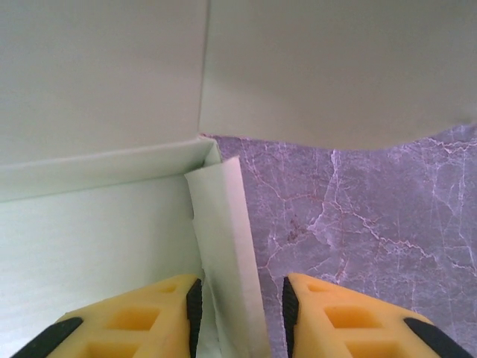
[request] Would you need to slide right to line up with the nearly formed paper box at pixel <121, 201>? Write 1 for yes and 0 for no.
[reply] 0
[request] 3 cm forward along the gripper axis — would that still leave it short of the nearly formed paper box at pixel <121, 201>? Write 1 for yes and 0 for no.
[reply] 0
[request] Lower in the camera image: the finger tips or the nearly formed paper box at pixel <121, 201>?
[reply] the finger tips
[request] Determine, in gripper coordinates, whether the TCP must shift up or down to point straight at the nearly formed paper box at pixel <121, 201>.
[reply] up
